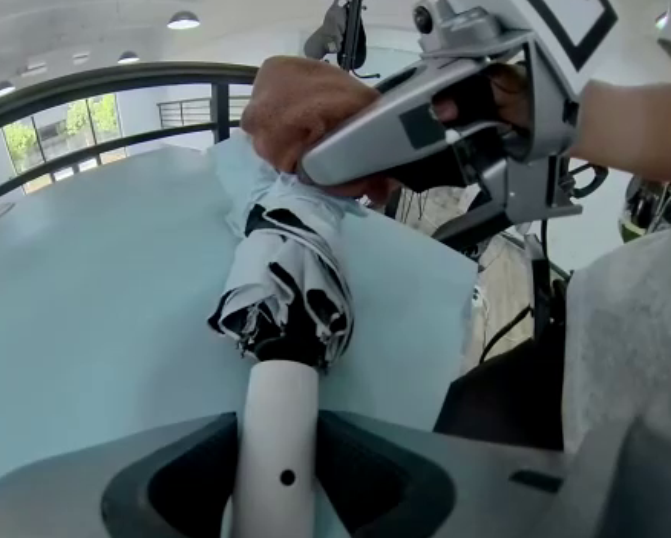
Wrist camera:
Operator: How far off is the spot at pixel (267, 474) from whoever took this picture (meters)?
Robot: 0.063 m.
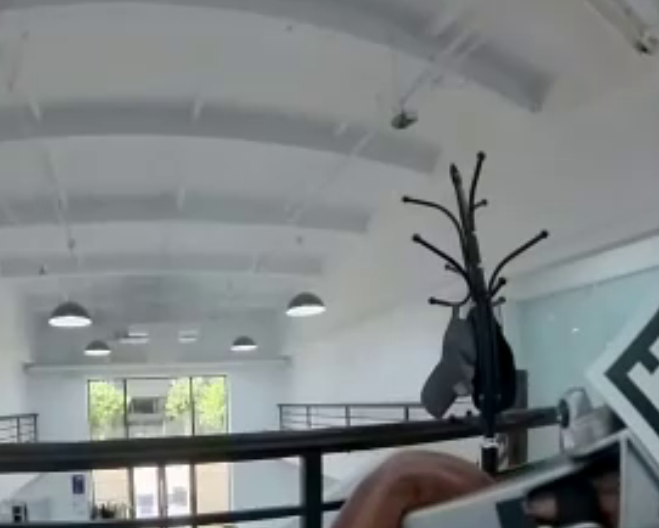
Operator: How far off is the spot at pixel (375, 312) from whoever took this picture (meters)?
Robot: 5.718 m.
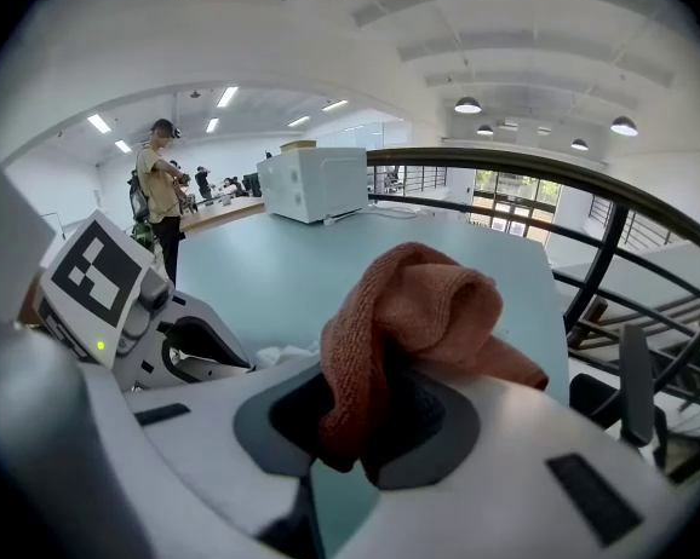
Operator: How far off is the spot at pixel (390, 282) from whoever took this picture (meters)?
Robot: 0.090 m.
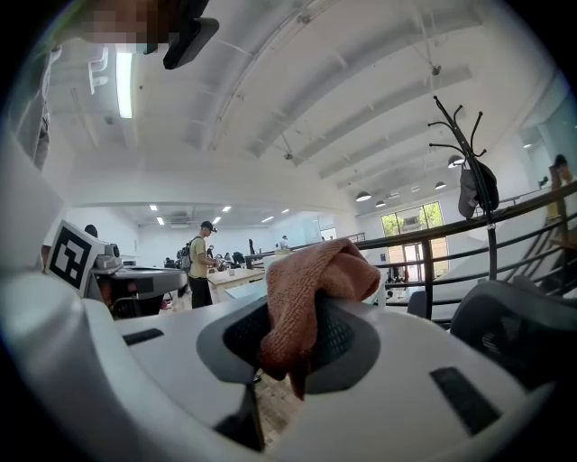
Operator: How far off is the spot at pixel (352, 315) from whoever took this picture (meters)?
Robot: 0.061 m.
